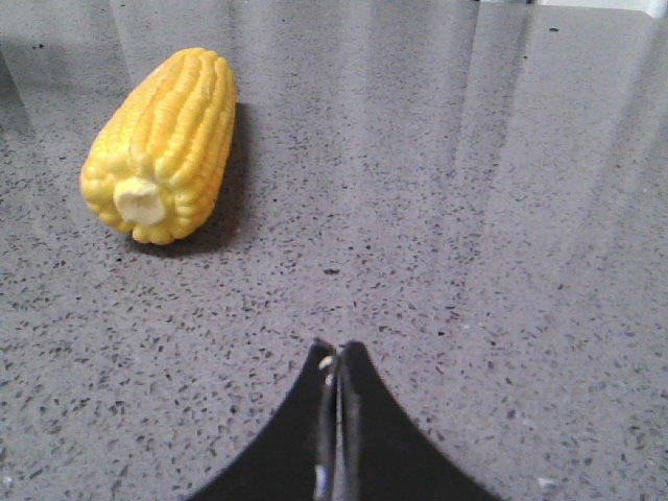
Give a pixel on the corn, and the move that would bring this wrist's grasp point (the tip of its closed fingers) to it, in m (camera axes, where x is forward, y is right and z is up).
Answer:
(162, 141), offset (0.075, -0.067, 0.069)

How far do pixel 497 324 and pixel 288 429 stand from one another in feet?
0.409

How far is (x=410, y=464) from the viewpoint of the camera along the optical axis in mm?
70

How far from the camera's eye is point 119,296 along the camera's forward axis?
19.0 centimetres

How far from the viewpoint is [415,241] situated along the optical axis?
0.224 meters

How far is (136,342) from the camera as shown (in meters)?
0.173

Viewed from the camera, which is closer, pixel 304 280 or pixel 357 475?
pixel 357 475

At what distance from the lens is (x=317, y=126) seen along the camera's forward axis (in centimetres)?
31.4

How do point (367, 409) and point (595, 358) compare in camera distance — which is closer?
point (367, 409)

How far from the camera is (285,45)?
441 mm

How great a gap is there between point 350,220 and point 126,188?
9.6cm

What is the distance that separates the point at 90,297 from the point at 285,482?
0.490 ft

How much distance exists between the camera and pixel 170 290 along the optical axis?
19.4 centimetres

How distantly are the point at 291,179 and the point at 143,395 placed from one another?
0.447 feet

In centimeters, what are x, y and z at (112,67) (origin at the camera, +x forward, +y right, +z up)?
(38.2, -16.8, 12.8)

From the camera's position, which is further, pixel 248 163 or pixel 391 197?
pixel 248 163

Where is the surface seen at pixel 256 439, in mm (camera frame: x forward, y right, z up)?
(78, -12, -30)

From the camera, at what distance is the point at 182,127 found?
0.204m
